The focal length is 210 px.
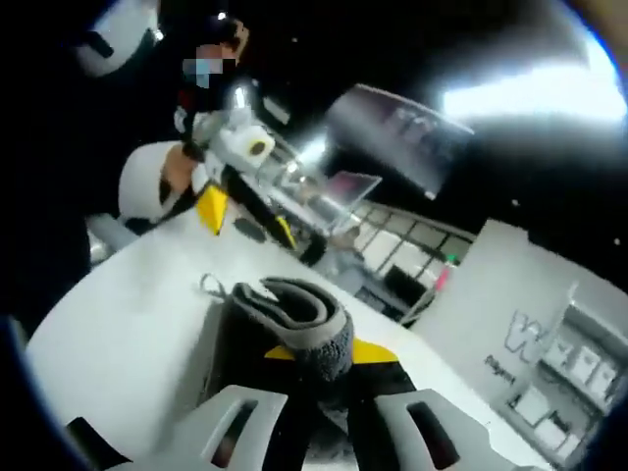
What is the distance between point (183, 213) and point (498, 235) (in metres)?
3.271

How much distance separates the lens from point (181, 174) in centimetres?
23.4

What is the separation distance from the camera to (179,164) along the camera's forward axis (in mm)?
226

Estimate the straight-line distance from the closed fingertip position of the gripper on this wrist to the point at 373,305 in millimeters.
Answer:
2447

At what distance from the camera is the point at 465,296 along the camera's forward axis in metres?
2.231

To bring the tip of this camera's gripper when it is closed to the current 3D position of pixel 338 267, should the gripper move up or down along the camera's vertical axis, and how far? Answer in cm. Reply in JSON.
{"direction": "down", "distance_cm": 23.1}

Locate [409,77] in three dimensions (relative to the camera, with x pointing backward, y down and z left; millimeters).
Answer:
(-1516, -1748, -854)

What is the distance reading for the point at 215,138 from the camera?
0.225 metres

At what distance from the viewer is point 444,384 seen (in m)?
0.483

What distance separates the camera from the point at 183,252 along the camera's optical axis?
23.0 centimetres

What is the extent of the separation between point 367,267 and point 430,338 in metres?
1.315

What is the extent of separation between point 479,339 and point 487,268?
0.936 m

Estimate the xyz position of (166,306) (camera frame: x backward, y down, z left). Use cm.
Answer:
(-14.1, 5.6, 14.6)

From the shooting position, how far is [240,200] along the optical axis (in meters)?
0.282

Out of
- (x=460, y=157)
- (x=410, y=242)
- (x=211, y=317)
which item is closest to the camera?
(x=211, y=317)

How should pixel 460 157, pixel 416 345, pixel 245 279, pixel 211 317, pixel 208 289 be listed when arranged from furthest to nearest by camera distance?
pixel 416 345 → pixel 460 157 → pixel 245 279 → pixel 208 289 → pixel 211 317

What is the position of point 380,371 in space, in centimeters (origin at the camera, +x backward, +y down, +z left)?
(-7.2, 5.2, -2.2)

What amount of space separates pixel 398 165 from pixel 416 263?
12.186 feet

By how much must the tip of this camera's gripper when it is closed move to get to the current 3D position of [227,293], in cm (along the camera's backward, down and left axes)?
(-11.0, 0.7, 13.9)

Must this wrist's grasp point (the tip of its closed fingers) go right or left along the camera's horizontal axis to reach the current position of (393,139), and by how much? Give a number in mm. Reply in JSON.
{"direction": "right", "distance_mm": 229}

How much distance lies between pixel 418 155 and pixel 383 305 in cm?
219.0

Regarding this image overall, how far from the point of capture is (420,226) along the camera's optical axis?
4.391m

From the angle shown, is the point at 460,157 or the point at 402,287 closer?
the point at 460,157

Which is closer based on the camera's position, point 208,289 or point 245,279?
point 208,289

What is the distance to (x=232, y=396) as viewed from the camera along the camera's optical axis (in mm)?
50

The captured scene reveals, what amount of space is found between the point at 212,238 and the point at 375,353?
1.134 feet

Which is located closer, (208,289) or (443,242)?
(208,289)
